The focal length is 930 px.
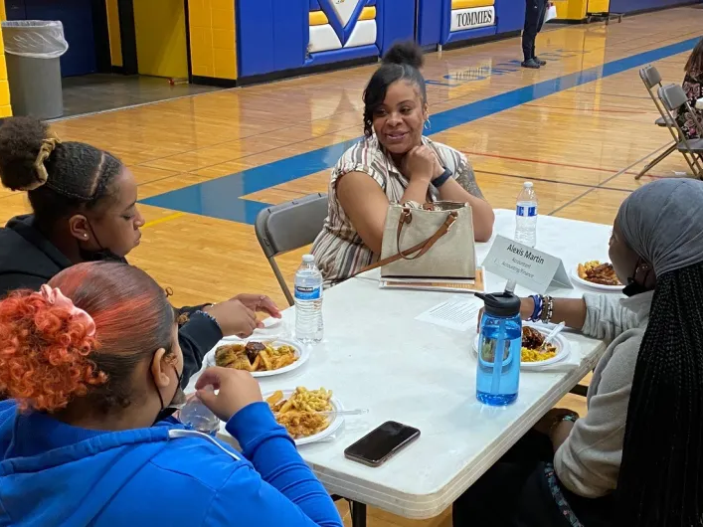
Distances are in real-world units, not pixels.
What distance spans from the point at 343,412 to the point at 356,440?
9 centimetres

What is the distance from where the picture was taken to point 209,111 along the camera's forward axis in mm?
9620

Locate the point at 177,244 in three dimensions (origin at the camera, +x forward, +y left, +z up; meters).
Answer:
(5.45, 1.01, 0.11)

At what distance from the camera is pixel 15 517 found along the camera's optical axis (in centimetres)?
128

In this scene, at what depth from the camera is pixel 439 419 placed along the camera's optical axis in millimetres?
1902

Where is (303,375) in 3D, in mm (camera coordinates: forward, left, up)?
(2106, 107, -253)

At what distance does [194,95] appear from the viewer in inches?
415

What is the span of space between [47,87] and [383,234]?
7.14 metres

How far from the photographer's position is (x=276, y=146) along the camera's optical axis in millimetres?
8060

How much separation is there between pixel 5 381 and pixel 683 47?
15777mm

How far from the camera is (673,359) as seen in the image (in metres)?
1.74

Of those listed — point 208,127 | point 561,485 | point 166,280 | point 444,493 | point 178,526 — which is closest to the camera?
point 178,526

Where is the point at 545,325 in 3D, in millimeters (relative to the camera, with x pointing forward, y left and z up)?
(2355, -497, -160)

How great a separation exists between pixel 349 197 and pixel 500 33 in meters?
13.6

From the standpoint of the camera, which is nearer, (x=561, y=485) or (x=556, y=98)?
(x=561, y=485)

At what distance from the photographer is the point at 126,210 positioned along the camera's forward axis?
7.44ft

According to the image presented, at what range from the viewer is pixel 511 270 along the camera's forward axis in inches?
100

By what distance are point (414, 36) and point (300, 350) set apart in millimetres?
12041

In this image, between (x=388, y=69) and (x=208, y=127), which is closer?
(x=388, y=69)

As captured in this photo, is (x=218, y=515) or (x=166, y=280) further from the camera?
(x=166, y=280)

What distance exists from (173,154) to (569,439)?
6244 millimetres

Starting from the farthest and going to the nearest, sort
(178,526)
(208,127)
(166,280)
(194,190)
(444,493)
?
(208,127), (194,190), (166,280), (444,493), (178,526)

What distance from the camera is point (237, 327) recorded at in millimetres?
2302
